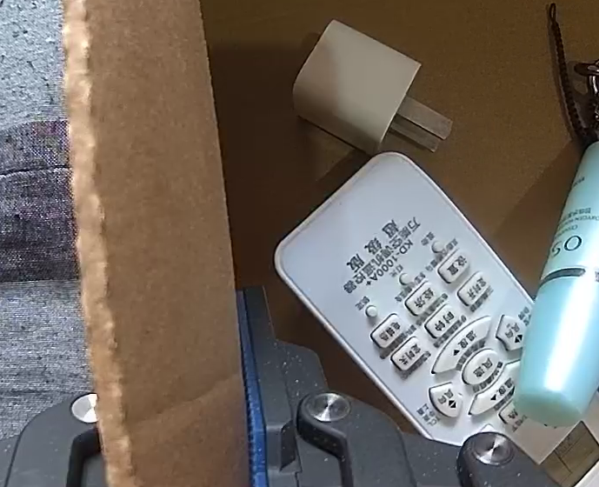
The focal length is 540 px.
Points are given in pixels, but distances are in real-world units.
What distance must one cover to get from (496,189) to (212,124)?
10.2 cm

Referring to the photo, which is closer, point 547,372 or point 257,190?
point 547,372

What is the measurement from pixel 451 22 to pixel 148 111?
5.38 inches

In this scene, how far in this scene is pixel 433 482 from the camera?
76mm

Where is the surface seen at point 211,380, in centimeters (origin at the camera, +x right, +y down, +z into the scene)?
(-1.2, 2.0, 7.4)

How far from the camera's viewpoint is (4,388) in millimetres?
144

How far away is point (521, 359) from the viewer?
12.4 cm

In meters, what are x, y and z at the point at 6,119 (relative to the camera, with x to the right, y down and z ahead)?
(-0.098, -0.040, 0.158)

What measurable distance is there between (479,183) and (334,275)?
59 millimetres

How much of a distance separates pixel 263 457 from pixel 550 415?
0.240 feet

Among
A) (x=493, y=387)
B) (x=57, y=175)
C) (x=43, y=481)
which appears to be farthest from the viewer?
(x=57, y=175)

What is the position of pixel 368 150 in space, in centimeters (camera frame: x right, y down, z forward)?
(1.9, -2.6, 14.8)

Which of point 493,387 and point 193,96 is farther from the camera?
point 493,387

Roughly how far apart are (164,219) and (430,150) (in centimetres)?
11.2

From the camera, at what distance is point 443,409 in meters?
0.135

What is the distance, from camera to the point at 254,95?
0.162 meters

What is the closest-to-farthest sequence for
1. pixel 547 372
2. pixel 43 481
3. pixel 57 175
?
pixel 43 481 → pixel 547 372 → pixel 57 175

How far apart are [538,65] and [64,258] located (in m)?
0.169

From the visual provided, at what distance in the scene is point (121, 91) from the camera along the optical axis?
0.201 feet

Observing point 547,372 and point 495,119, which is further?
point 495,119

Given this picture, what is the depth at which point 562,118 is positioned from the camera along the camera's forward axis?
164 millimetres

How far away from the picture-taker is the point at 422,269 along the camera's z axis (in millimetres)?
137

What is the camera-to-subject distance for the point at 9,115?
159mm
